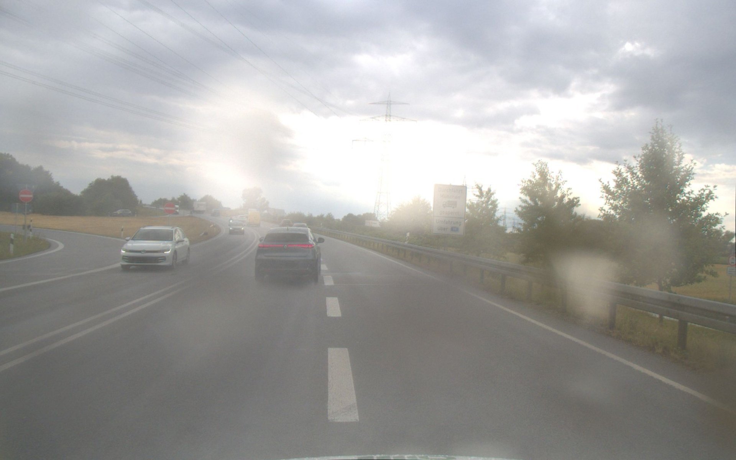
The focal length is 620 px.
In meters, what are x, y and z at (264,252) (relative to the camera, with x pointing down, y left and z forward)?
(0.64, 2.84, 16.04)

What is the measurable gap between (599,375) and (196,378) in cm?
421

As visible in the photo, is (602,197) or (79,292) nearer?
(79,292)

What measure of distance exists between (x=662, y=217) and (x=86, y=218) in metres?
34.2

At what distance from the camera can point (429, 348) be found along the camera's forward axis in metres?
8.04

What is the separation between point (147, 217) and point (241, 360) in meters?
36.7

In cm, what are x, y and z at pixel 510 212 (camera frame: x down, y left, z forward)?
(-64, -646, 2923)

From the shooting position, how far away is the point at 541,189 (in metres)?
28.5

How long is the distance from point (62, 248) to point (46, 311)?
31.1 meters

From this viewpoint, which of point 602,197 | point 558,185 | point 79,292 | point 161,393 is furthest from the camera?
point 558,185

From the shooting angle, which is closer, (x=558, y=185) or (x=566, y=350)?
(x=566, y=350)

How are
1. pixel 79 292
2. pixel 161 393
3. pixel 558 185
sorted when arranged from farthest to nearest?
pixel 558 185 → pixel 79 292 → pixel 161 393

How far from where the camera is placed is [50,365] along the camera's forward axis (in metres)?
6.95

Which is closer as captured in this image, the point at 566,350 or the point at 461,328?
the point at 566,350

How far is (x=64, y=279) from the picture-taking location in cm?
1795

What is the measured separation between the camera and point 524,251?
93.8 ft

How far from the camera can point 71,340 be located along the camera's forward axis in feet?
27.6

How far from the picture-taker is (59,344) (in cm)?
828

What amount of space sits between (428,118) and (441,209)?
4.15m

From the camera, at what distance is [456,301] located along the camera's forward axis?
13.3 meters

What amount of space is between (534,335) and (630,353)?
159cm

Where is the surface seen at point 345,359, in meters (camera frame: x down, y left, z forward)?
(1.50, 0.33, 7.30)

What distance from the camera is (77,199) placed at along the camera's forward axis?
38929 mm
